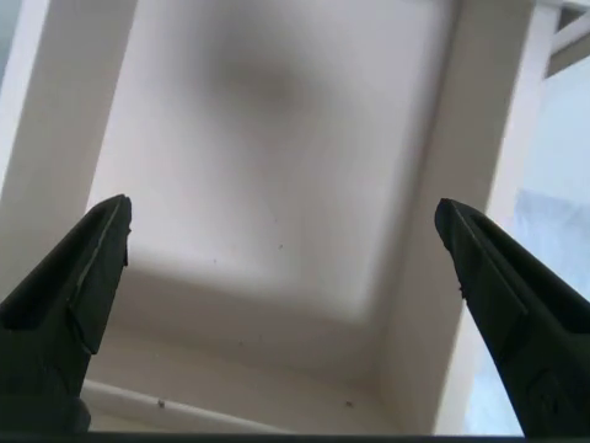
Depth estimate for point (334, 343), please. Measure in inches.
=> 16.1
Depth estimate for point (156, 323), please. Measure in inches.
=> 15.5
From point (156, 323), how far is point (241, 271) in inches?
=> 4.0
i need the depth for point (413, 44)
Measure in inches.
=> 17.1
